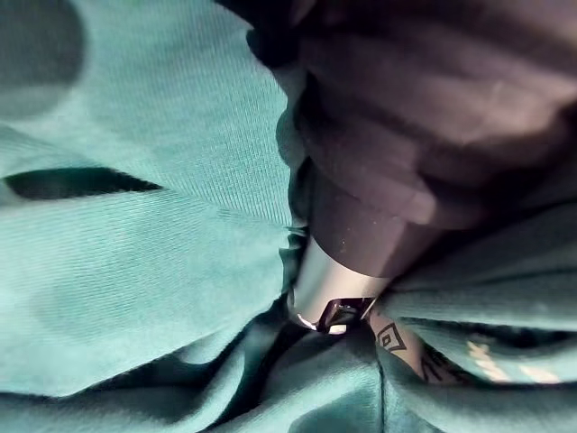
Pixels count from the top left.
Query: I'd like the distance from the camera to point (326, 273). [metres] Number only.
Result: 0.078
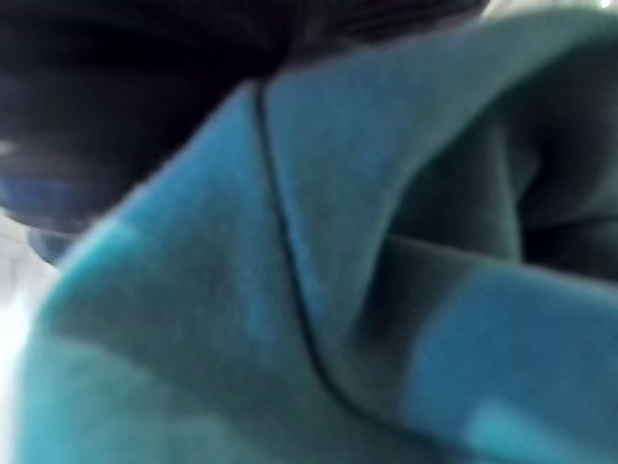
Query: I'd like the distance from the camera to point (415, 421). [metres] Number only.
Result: 0.034
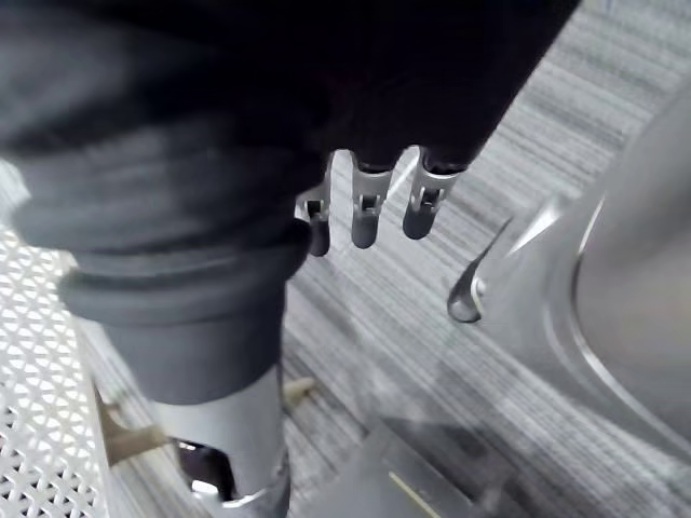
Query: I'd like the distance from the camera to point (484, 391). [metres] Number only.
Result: 0.534
